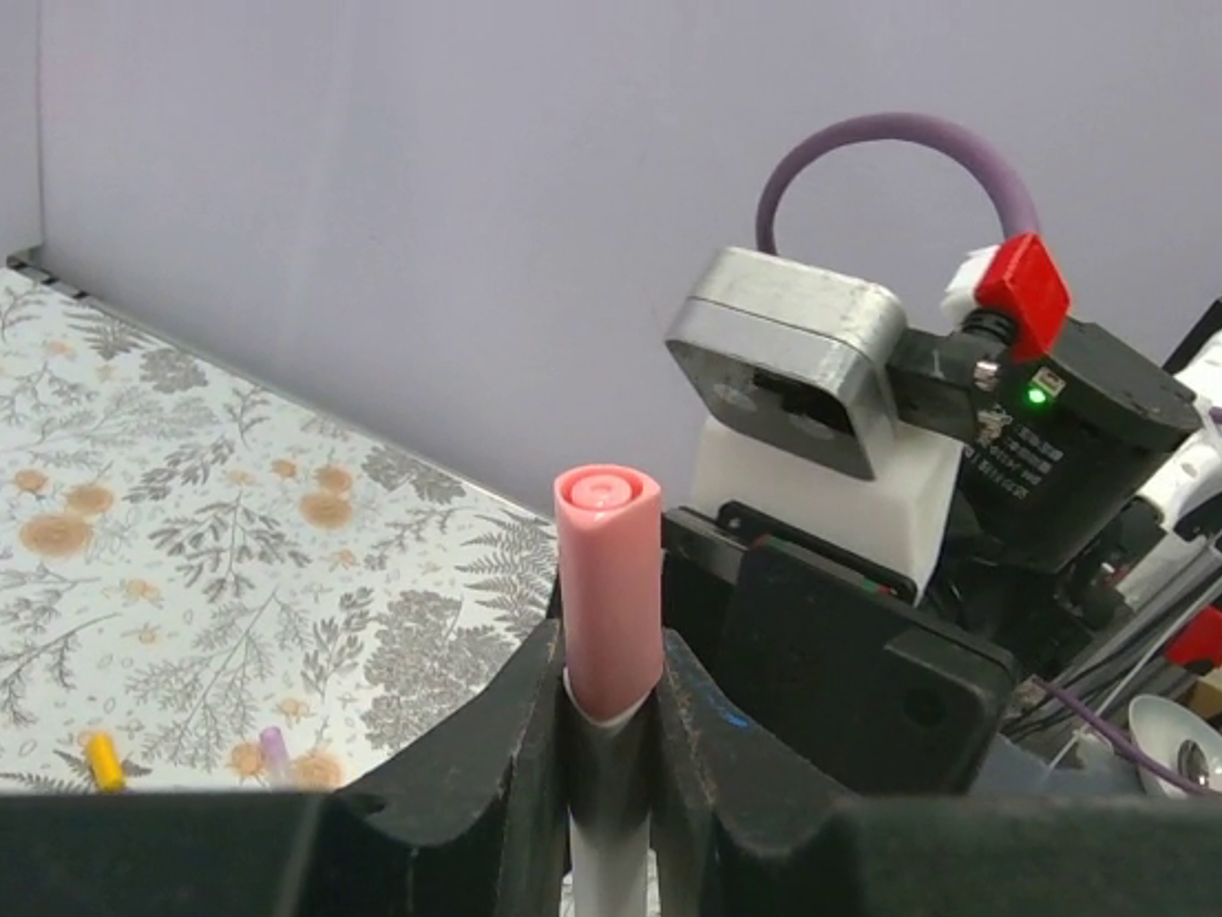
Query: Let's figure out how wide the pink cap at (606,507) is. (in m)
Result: 0.012 metres
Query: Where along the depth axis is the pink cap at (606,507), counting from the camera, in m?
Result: 0.094 metres
